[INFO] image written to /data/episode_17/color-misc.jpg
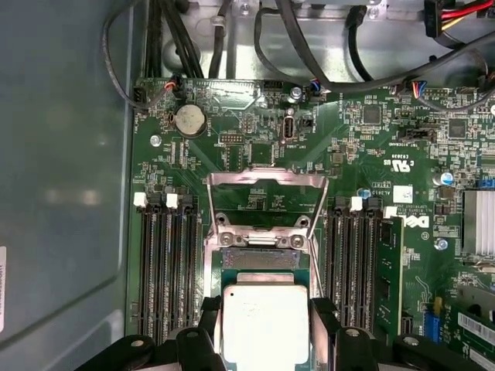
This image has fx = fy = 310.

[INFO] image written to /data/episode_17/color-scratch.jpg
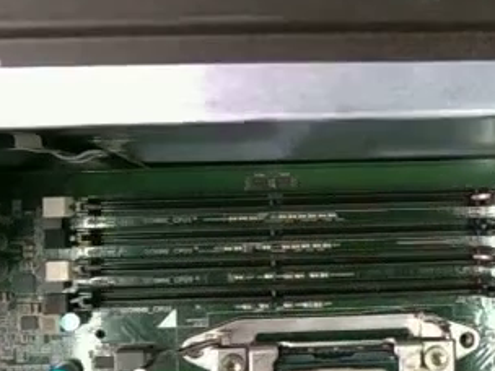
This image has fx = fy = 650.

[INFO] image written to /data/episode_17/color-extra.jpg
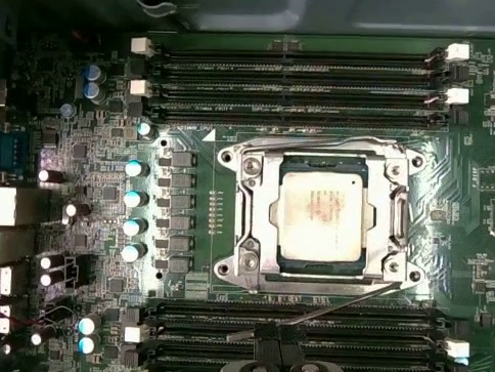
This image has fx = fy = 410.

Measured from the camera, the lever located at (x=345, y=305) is 19.6 centimeters away.
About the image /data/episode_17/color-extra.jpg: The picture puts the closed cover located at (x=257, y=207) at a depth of 19.6 centimeters.
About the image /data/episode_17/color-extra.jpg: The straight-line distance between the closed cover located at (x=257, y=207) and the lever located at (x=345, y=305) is 6.4 centimeters.
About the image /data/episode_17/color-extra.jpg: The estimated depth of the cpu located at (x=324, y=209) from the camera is 19.2 centimeters.
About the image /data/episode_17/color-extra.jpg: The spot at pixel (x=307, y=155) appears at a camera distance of 19.5 centimeters.
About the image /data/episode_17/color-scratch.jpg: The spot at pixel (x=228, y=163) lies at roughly 21.9 centimeters from the camera.
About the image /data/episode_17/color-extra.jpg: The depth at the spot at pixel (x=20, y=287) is 19.8 centimeters.
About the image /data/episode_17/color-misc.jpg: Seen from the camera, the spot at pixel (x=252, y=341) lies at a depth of 14.7 centimeters.
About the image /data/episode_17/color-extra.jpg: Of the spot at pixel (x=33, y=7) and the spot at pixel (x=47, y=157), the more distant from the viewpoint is the spot at pixel (x=47, y=157).
